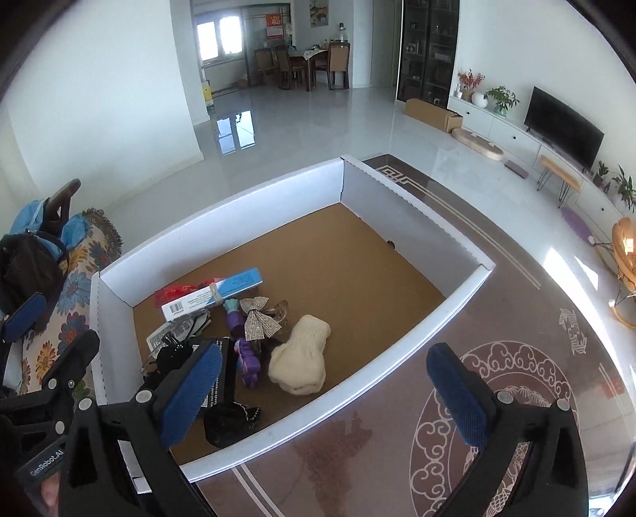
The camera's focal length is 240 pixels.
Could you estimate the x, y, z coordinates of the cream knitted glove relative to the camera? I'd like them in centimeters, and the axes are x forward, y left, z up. 25.1, 2.7, -9.9
